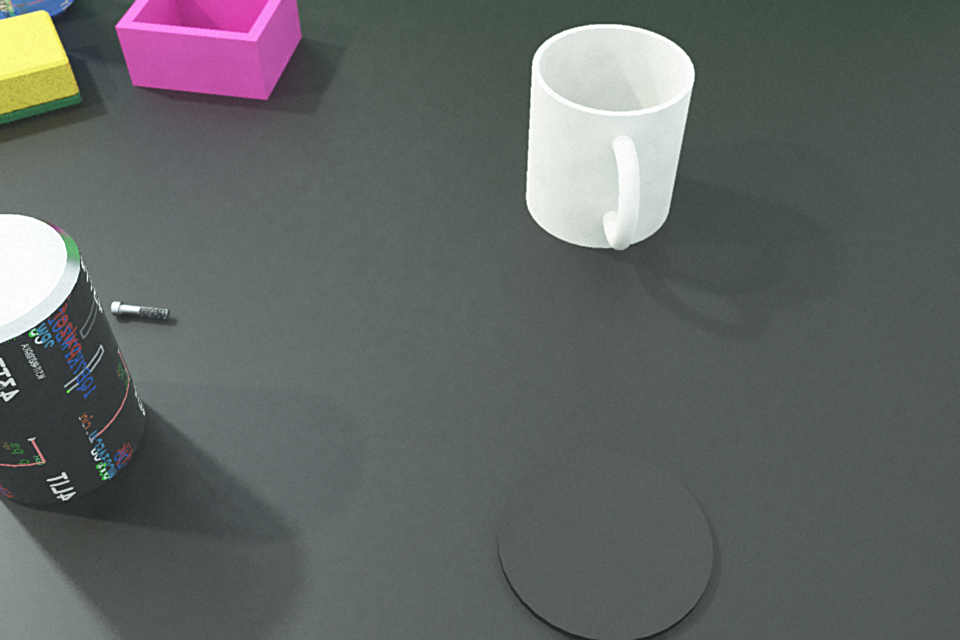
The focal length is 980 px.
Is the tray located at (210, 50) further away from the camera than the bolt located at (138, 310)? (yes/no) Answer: yes
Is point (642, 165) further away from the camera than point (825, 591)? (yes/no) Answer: yes
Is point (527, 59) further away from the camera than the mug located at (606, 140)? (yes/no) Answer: yes
